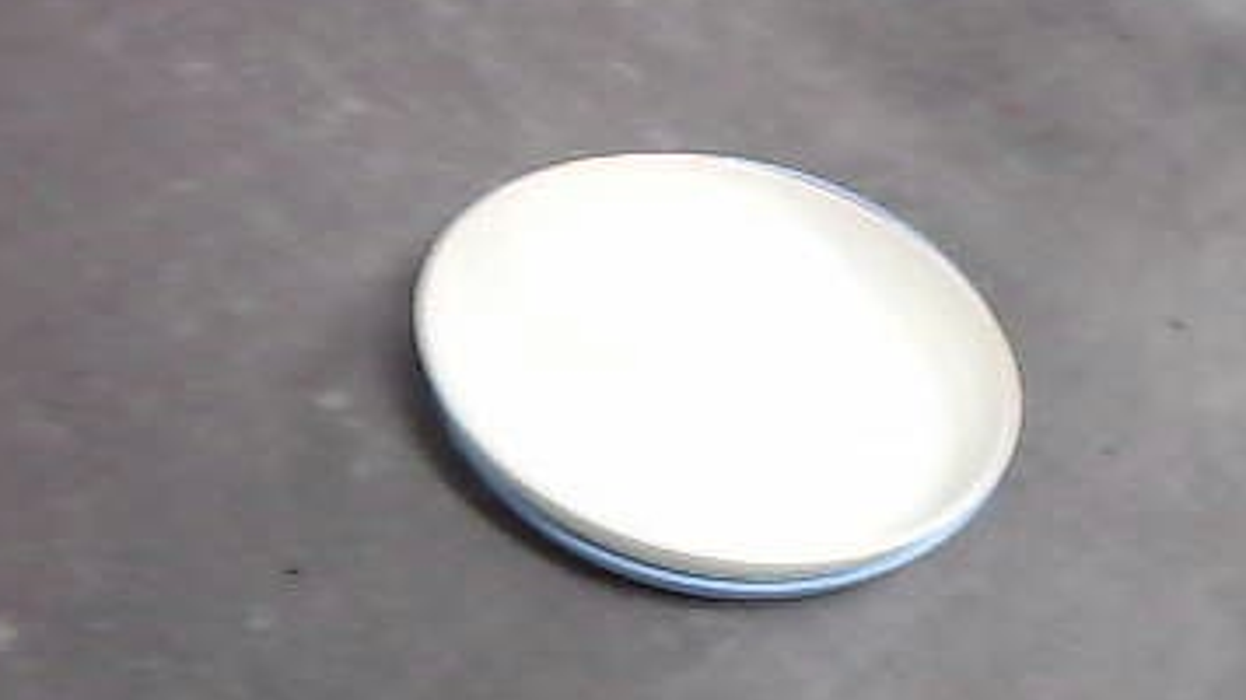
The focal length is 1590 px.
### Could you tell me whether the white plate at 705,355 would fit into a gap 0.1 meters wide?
nope

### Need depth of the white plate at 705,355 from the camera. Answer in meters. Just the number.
0.56

